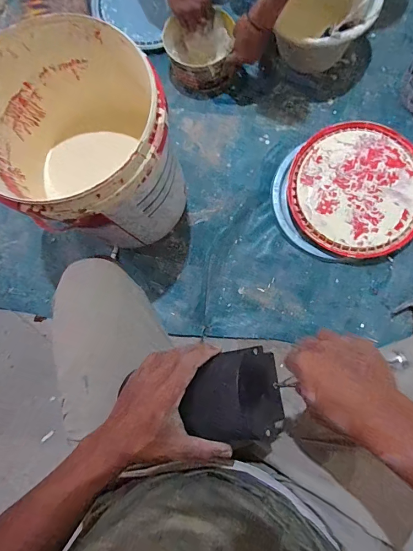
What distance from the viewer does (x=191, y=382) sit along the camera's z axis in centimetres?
41.5

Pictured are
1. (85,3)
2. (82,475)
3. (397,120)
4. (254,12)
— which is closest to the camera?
(82,475)

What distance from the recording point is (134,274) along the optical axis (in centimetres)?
86.0

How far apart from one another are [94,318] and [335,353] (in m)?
0.415

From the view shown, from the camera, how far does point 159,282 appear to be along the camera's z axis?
851mm

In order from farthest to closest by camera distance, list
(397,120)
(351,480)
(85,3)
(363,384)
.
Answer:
(85,3) > (397,120) > (351,480) > (363,384)

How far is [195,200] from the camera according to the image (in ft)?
2.797

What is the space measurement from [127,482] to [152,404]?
15.4 centimetres

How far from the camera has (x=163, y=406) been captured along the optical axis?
0.403 m

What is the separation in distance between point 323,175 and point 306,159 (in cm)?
5.5

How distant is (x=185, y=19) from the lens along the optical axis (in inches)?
31.71

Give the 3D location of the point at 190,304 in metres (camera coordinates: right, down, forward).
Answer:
(-0.032, 0.065, 0.826)

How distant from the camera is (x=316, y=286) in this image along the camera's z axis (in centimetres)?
79.7

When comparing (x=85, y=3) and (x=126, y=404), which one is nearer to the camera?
(x=126, y=404)

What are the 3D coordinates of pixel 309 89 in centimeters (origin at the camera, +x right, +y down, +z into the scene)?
(26.3, -47.0, 86.7)

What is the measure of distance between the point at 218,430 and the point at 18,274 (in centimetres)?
68.9

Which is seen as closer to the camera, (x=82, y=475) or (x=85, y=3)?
(x=82, y=475)

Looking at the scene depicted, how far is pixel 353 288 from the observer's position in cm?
78.3

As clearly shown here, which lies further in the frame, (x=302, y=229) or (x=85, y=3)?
(x=85, y=3)

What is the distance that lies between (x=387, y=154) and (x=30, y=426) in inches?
40.71

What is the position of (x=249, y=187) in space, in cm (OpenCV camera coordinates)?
(10.7, -21.1, 84.2)

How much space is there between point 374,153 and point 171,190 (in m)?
0.471

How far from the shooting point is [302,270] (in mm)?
801
